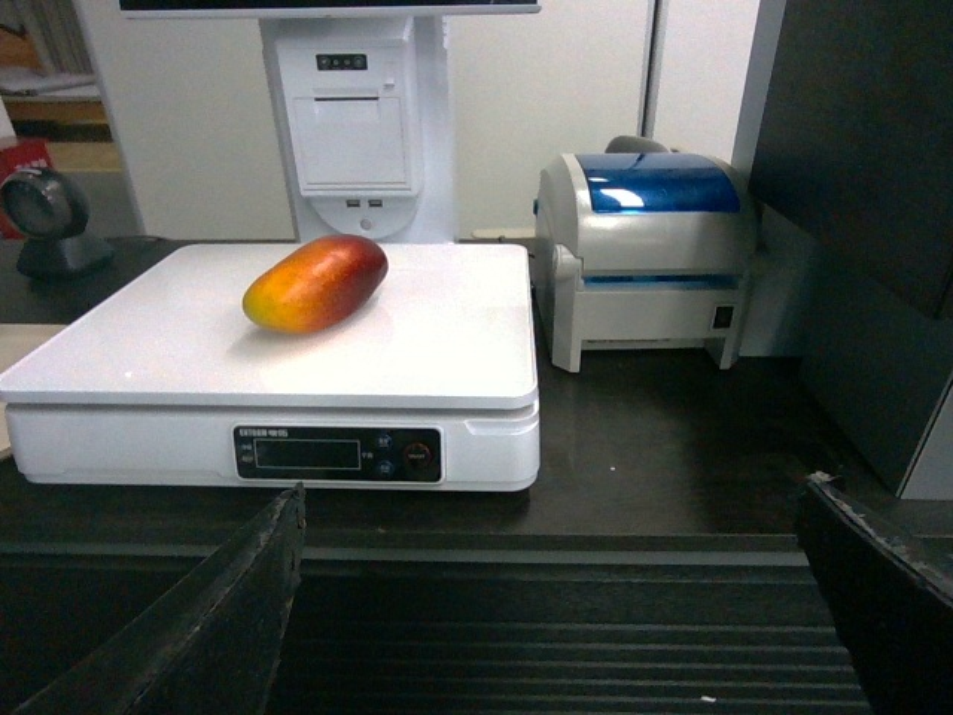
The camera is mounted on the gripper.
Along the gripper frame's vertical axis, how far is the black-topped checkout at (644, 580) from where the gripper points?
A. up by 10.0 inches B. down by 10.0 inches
B. down by 10.0 inches
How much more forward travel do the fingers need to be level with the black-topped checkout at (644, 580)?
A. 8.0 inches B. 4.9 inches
A. 8.0 inches
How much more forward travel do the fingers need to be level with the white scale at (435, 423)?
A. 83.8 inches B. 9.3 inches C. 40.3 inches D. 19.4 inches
B. 9.3 inches
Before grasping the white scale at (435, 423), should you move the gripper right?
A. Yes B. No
B. No
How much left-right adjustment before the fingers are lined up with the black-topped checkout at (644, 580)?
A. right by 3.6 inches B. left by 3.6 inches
A. right by 3.6 inches
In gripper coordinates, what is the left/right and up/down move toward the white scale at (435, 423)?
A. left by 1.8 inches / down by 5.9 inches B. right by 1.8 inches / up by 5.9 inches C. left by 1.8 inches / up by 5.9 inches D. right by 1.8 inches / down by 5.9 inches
A. left by 1.8 inches / down by 5.9 inches
